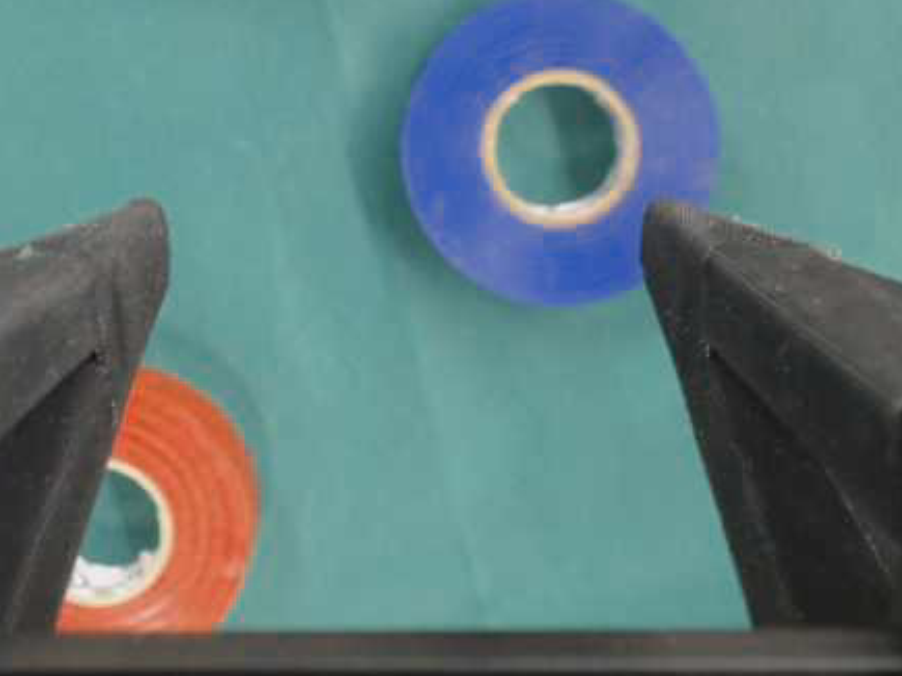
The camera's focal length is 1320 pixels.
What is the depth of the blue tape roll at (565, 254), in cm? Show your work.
Actual size ≈ 7.4 cm
Opposite edges: (457, 265), (655, 23)
Apparent size = sqrt((655 - 457)^2 + (265 - 23)^2) = 313 px
Depth = focal length * actual size / apparent size = 1320 * 7.4 / 313 = 31.2 cm
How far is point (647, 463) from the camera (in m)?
0.336
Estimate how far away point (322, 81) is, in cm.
33.0
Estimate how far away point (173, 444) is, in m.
0.318
